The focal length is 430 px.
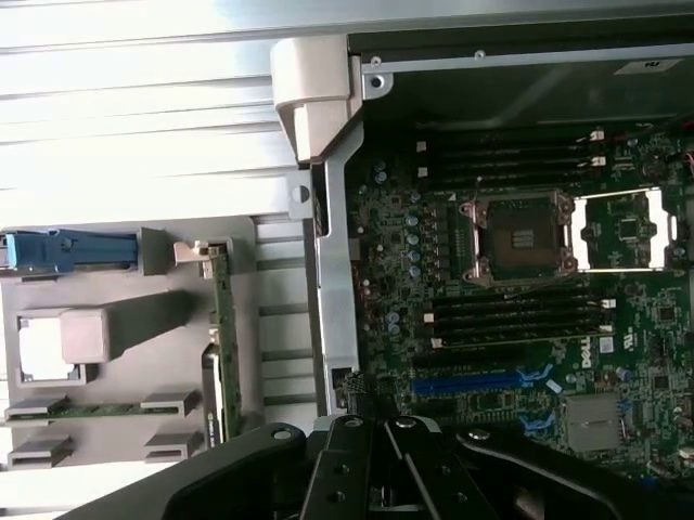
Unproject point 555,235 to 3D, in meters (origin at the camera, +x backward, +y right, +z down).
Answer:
(-0.353, 0.175, -0.025)

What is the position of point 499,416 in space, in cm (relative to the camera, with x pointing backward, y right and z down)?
(-35.9, 13.0, 12.8)

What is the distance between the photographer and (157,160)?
0.37 meters

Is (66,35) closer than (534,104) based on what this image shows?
No

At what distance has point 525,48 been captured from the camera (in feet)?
0.66

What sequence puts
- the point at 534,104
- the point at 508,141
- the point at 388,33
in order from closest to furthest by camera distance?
the point at 388,33 → the point at 534,104 → the point at 508,141

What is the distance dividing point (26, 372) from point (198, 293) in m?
0.15

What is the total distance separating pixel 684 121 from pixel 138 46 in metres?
0.47

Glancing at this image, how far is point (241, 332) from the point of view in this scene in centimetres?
36.9

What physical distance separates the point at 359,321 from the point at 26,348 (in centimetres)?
27.6

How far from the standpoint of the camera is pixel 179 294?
14.27 inches

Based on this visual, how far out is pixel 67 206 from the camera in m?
0.37

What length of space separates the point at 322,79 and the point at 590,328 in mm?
294

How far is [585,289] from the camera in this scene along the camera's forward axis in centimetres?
35.6

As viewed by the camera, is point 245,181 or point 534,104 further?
point 245,181

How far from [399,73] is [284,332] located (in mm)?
240

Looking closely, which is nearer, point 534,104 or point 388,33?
point 388,33

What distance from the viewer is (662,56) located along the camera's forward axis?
0.21 m

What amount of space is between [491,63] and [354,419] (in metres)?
0.18

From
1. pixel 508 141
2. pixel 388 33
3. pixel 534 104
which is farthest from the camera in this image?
pixel 508 141

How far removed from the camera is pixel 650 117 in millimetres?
349

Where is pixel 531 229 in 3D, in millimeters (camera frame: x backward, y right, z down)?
(-354, 155, -30)

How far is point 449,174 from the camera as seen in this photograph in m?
0.35
